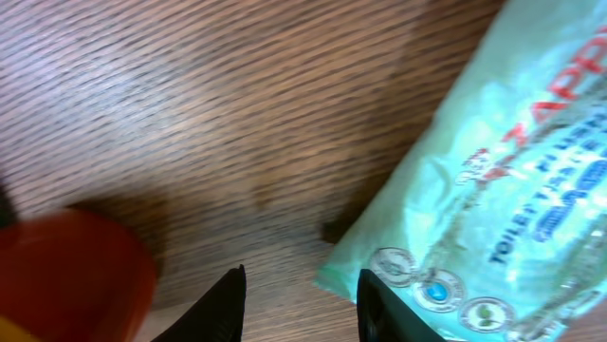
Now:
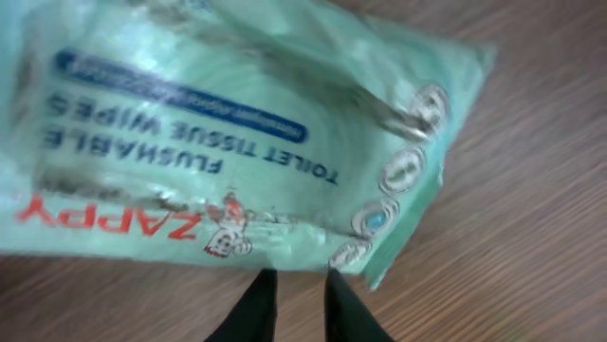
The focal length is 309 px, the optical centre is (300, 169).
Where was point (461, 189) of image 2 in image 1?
out of view
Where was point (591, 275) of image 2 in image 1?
out of view
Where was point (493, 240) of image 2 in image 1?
out of view
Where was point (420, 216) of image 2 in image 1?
out of view
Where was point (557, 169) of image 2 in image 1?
out of view
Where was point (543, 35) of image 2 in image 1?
out of view
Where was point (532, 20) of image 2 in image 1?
out of view
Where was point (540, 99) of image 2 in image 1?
out of view
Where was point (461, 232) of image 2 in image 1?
out of view
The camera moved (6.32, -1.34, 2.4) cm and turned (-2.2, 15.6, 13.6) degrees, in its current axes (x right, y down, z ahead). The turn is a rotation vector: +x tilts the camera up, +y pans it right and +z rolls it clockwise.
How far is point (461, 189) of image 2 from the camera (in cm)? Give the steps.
Match in image 1: out of view, so can't triangulate
Depth by eye ~ 12.8 cm
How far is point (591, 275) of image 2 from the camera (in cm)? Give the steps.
Match in image 1: out of view, so can't triangulate
Depth by eye ~ 18.8 cm
